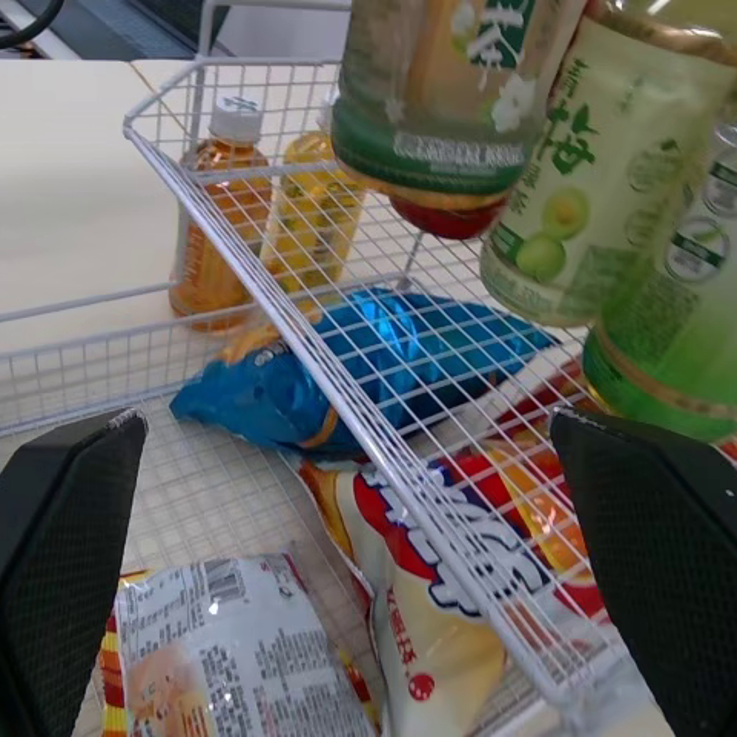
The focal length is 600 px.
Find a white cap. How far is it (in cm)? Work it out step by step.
Location: (235, 122)
Endpoints: (212, 114), (261, 124)
Apparent size = √((261 − 212)² + (124 − 114)²) = 50 px
Actual size ≈ 2.8 cm
Depth = focal length × actual size ÷ apparent size = 600 × 2.8 ÷ 50 = 33.6 cm
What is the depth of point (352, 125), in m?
0.20
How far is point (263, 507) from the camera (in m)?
0.32
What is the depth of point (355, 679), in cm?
25.0
